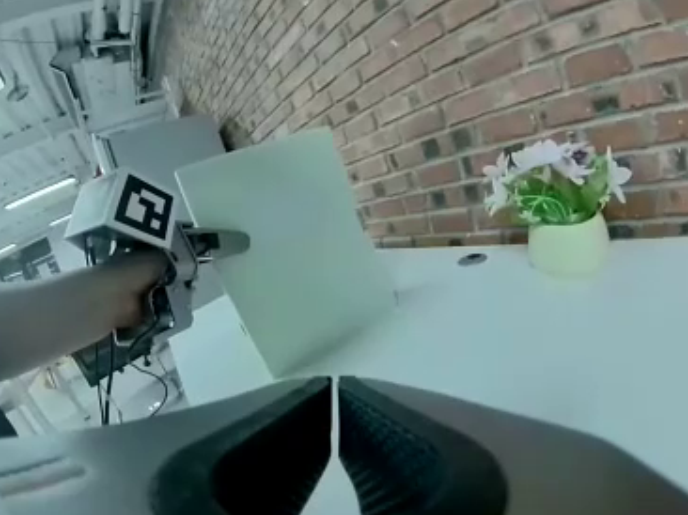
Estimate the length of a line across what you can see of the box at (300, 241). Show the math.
Real span ≈ 22.6 cm
Endpoints: (219, 278), (358, 215)
Span in pixels = √((358 - 219)² + (278 - 215)²) = 153 px
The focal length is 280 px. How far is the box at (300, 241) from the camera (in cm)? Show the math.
Depth = focal length · real span / span in pixels = 280 · 22.6 / 153 = 41.4 cm
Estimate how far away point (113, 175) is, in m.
0.217
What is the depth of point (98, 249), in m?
0.221
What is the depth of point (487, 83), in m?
0.455
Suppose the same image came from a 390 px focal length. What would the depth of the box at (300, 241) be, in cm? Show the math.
Depth = focal length · real span / span in pixels = 390 · 22.6 / 153 = 57.6 cm
